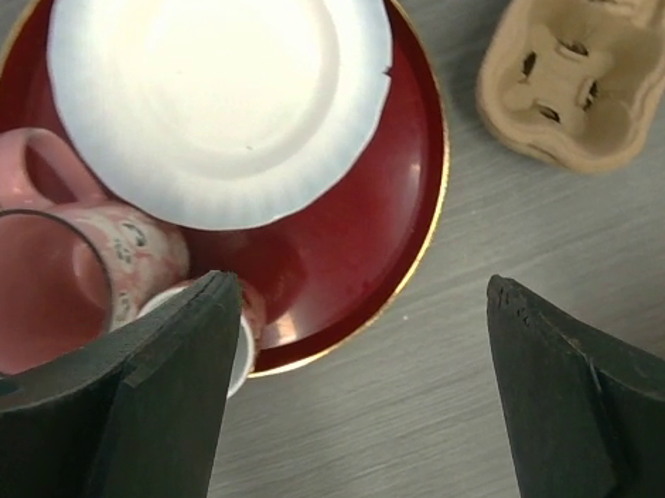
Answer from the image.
Input: How far must the arm move sideways so the gripper is aligned with the red plate at 395,200?
Output: Right: 0.02 m
Input: How far must the arm move sideways so the gripper is aligned with the cardboard cup carrier at 600,16?
Output: Right: 0.14 m
Input: How far must the arm move sideways so the gripper is aligned with the white plate at 220,44?
Output: Left: 0.09 m
Input: Along the tool's pointing axis, how far past the tip is the cardboard cup carrier at 600,16?
Output: ~0.21 m
Input: how far is the red plate at 395,200 in front of gripper along the direction its pointing
Output: ~0.17 m
